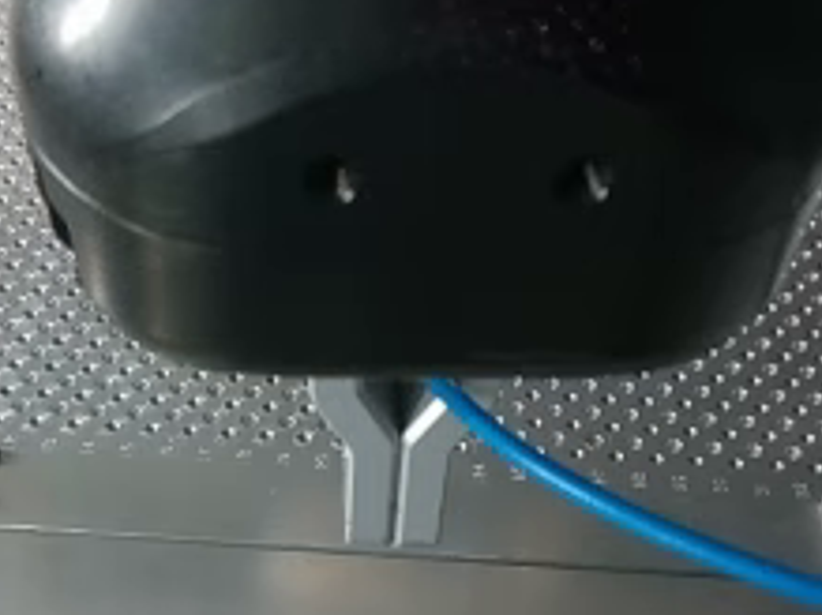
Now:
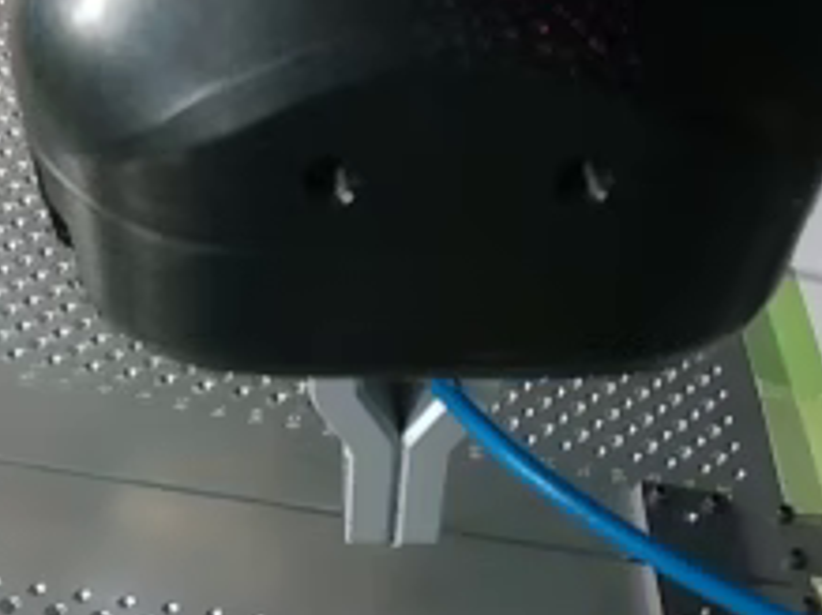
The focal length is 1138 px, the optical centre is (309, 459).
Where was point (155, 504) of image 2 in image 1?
[305, 569]
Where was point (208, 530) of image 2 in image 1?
[362, 592]
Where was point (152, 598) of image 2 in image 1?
out of view
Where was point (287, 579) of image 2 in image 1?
out of view
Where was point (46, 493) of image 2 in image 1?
[195, 568]
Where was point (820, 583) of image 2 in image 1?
out of view
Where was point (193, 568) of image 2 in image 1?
out of view
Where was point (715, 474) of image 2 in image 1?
out of view
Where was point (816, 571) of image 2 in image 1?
out of view
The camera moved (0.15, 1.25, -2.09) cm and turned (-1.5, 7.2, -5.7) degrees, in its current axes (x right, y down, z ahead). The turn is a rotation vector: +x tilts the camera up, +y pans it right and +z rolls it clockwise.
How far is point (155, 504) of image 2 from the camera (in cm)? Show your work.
Match in image 1: (305, 569)
Lens distortion: small
With the camera's turn undone = (305, 569) rotated by (1.5, -7.2, 5.7) degrees = (152, 532)
Shift in y = 532 - 504 = 28 px
Pixels from centre = 532 - 459 = 73 px
Depth = (focal length · move down - pixels from centre · move ahead) / shift = (1138 · 1.25 - 73 · (-2.09)) / 28 = (1422.5 - (-152.57)) / 28 = 1575.07 / 28 = 56.3 cm
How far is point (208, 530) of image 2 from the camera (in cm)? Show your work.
Match in image 1: (362, 592)
Lens distortion: small
With the camera's turn undone = (362, 592) rotated by (1.5, -7.2, 5.7) degrees = (207, 560)
Shift in y = 560 - 530 = 30 px
Pixels from centre = 560 - 459 = 101 px
Depth = (focal length · move down - pixels from centre · move ahead) / shift = (1138 · 1.25 - 101 · (-2.09)) / 30 = (1422.5 - (-211.09)) / 30 = 1633.59 / 30 = 54.5 cm
